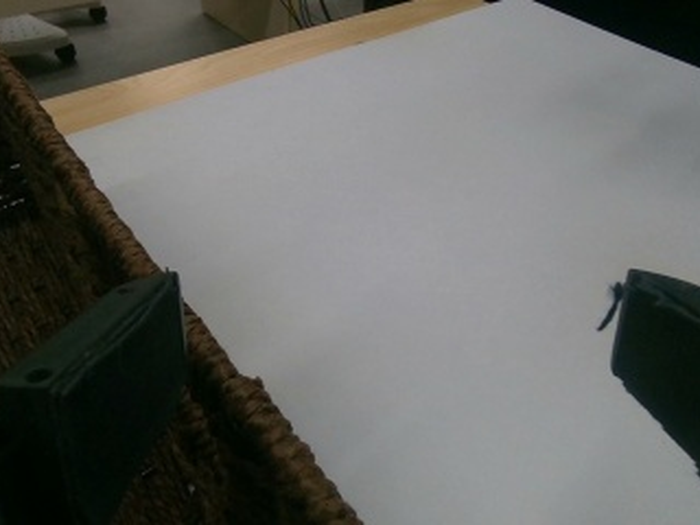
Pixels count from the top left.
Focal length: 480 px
Query: Give an estimate of the distance between point (646, 486) and point (331, 31). (Unit: millimeters) Digits only.
Result: 517
Query: From where this photo was taken, how far away is point (224, 232), in millimeters? Digits only.
Result: 283
Query: Point (375, 318) is how far from the camera, in millimeters? Digits only.
Result: 249
Query: Please compare point (274, 178) and point (331, 31) and say which is nearer to the camera.
Result: point (274, 178)
